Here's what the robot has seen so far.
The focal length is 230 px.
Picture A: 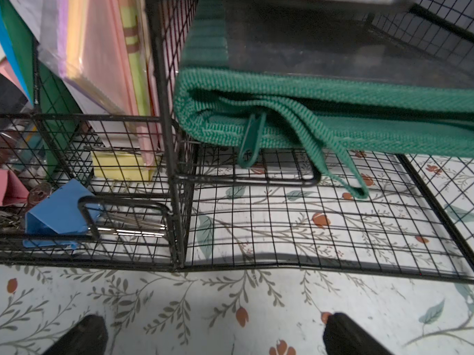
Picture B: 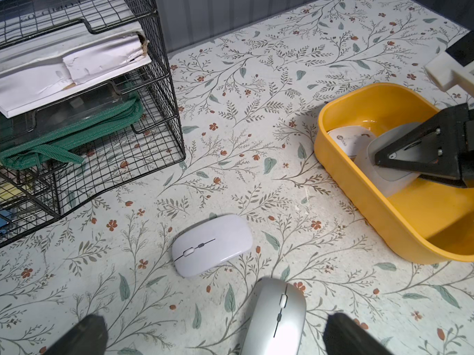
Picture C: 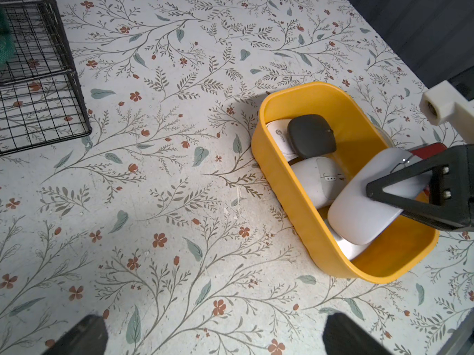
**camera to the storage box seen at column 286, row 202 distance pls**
It's roughly 11.7 inches from the lens.

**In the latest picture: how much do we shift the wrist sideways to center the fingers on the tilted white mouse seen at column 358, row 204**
Close to 6.3 inches to the right.

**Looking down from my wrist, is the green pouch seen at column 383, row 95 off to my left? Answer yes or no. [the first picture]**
No.

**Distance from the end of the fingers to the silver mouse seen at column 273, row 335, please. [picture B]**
Estimated at 7.7 inches.

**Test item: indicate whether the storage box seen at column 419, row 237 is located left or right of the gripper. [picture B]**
Going by the photo, right.

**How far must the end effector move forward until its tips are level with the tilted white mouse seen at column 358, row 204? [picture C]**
6.3 inches or so.

